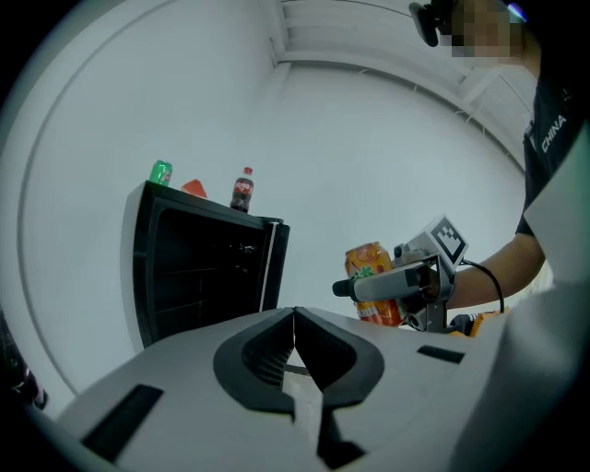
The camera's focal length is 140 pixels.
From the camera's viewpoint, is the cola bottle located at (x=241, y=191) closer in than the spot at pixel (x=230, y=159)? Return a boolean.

true

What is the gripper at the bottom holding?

The gripper at the bottom isn't holding anything.

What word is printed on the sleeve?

China

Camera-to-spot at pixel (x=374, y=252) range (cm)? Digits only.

16.3

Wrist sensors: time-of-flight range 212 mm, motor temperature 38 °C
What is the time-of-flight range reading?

The time-of-flight range reads 212 mm.

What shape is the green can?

The green can is cylindrical.

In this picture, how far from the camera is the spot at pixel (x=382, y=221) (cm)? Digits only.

73.7

